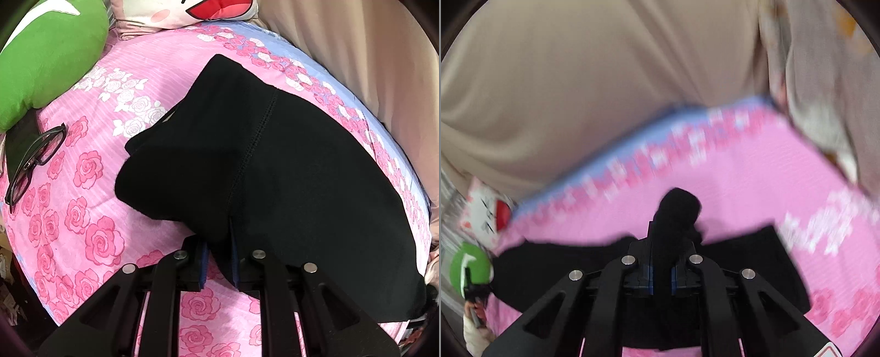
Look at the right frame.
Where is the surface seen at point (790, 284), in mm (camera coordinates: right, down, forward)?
(128, 99, 109)

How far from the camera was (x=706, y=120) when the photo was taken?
0.373 meters

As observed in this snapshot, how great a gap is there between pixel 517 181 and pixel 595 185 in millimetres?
439

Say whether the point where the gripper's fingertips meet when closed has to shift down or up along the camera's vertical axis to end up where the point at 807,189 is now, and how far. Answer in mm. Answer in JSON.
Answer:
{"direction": "up", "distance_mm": 29}

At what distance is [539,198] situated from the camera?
601mm

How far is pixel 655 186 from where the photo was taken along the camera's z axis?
31.4cm

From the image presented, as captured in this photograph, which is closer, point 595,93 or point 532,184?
point 595,93

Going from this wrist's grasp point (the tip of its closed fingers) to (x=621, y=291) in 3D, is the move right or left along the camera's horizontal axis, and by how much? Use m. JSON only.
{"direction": "left", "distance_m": 0.017}

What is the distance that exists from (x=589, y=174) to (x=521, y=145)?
238 mm

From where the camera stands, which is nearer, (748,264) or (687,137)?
(748,264)

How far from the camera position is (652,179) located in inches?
13.14

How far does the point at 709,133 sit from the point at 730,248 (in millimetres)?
250

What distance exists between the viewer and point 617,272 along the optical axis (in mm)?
69

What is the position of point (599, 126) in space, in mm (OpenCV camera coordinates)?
(-155, -145, 387)

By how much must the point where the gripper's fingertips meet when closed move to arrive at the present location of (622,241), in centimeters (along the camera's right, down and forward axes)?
(-6.0, 5.2, 12.0)

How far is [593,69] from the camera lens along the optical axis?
0.272 meters

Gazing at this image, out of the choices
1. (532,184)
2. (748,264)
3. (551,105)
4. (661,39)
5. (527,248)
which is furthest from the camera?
(532,184)

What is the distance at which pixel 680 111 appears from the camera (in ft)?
1.426

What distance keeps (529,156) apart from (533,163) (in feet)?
0.111

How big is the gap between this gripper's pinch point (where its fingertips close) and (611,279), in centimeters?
6.9

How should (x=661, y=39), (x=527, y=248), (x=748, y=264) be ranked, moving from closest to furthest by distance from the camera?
(x=748, y=264) → (x=661, y=39) → (x=527, y=248)

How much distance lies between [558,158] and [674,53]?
0.415 m

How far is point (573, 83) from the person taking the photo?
0.280m

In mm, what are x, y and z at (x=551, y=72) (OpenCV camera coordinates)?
(-230, -235, 241)

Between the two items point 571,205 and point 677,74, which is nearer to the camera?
point 677,74

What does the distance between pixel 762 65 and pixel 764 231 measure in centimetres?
36.8

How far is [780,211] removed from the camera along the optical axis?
0.573ft
